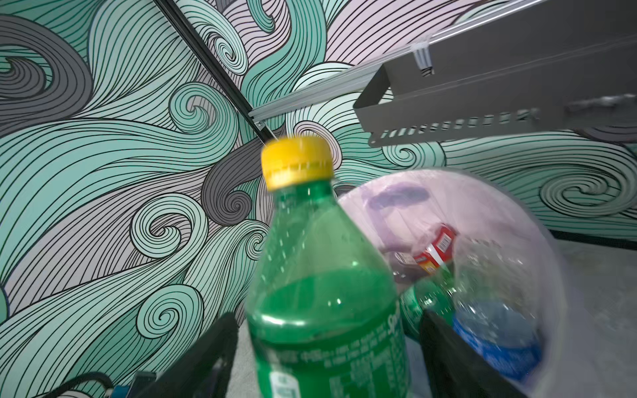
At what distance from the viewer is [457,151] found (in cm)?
44.8

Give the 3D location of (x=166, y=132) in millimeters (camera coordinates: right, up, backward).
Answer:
(-412, 150, -573)

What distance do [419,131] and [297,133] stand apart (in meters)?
0.47

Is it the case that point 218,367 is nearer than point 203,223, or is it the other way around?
point 218,367

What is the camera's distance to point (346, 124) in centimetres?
55.6

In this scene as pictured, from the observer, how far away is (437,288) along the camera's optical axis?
26.6 centimetres

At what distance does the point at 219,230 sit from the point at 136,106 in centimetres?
35.4

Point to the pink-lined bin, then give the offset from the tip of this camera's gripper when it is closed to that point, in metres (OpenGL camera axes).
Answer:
[551,275], offset (0.160, -0.003, -0.064)

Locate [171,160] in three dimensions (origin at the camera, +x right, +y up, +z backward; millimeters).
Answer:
(-406, 85, -584)

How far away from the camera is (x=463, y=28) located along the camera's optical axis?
0.28 meters

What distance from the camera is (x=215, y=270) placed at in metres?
0.68

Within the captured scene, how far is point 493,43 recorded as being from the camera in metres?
0.27

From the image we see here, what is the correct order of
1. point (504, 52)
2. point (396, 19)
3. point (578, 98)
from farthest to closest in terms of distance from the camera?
point (396, 19) → point (504, 52) → point (578, 98)

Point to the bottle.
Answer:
[323,275]

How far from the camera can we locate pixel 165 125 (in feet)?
1.87

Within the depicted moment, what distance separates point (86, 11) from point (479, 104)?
73.8cm

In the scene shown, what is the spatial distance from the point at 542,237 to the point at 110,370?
84.2 cm

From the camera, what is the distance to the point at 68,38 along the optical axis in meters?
0.45

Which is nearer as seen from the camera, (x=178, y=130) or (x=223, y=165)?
(x=178, y=130)
